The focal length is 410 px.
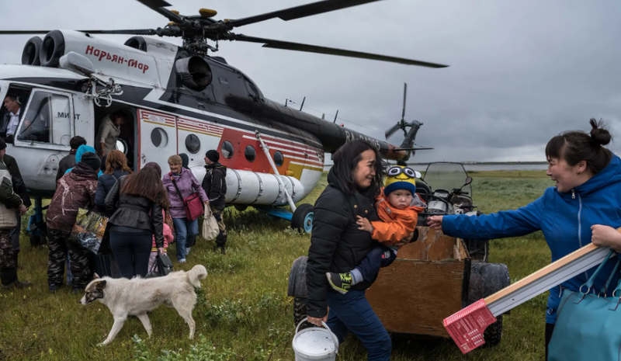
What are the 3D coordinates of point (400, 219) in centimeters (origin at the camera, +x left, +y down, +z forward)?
(-57, 25, 258)

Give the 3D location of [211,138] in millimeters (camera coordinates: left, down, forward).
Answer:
(1998, -846, 8180)

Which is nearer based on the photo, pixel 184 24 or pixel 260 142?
pixel 184 24

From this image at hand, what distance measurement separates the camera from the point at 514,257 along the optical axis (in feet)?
24.3

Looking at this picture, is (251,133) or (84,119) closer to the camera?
(84,119)

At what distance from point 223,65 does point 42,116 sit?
391 cm

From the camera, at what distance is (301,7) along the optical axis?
6.14 metres

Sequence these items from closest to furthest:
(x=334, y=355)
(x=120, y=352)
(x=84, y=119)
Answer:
(x=334, y=355) → (x=120, y=352) → (x=84, y=119)

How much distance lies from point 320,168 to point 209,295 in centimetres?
691

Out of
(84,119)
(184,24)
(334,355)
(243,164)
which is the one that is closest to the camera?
(334,355)

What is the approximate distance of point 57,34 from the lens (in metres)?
6.36

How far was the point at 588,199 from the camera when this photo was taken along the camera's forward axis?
2.30 metres

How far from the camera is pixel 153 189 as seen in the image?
14.1 ft

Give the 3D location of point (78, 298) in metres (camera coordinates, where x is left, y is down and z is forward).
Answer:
(2.73, 1.39, 4.77)

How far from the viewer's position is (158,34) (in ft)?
24.6

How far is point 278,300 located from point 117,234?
1.89m

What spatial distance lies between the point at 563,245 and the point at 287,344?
95.7 inches

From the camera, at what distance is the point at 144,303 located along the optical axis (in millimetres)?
3758

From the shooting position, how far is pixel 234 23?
24.0ft

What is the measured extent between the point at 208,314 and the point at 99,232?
5.34 feet

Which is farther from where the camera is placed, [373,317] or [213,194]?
[213,194]

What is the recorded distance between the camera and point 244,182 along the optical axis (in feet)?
26.7

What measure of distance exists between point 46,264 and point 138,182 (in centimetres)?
325
